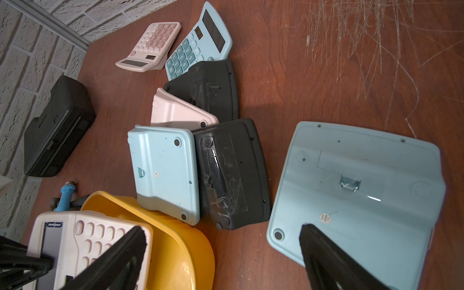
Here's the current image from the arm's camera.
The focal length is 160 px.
Depth estimate for the light blue calculator located at (206, 44), please.
28.4 centimetres
sideways + vertical offset from gripper axis to the light blue calculator located at (206, 44)
Left: 3.2 centimetres; up: 10.3 centimetres
